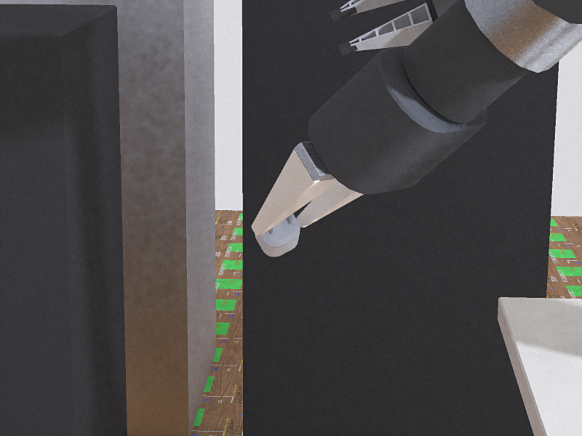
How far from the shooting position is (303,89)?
240.4cm

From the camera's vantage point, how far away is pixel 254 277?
2490 millimetres

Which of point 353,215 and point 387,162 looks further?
point 353,215

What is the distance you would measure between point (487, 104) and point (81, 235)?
1356mm

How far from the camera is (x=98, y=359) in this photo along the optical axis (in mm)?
2160

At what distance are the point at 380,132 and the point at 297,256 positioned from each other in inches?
69.79

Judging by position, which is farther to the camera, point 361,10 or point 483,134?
point 483,134

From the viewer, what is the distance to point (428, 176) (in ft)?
7.972

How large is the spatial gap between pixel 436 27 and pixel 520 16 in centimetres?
5.5

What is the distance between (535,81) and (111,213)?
765 millimetres

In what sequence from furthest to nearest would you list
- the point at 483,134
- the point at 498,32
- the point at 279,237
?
the point at 483,134 → the point at 279,237 → the point at 498,32

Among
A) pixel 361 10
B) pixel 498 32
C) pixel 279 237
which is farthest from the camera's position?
pixel 361 10

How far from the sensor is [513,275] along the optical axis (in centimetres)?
246.6

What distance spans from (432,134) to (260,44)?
170.5 centimetres

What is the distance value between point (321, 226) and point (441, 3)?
4.099 ft

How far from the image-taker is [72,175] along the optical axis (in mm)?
1934

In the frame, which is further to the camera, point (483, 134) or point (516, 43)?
point (483, 134)

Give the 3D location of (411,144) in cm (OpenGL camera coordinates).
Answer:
(6.2, 3.8, -71.1)

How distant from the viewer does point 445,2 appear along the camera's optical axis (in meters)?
1.231

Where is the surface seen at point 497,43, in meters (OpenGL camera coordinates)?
(0.102, 0.086, -0.675)

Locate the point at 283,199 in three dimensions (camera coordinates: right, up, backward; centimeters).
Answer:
(-0.4, 1.0, -75.7)

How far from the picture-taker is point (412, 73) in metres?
0.710

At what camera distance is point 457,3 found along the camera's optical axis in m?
0.699
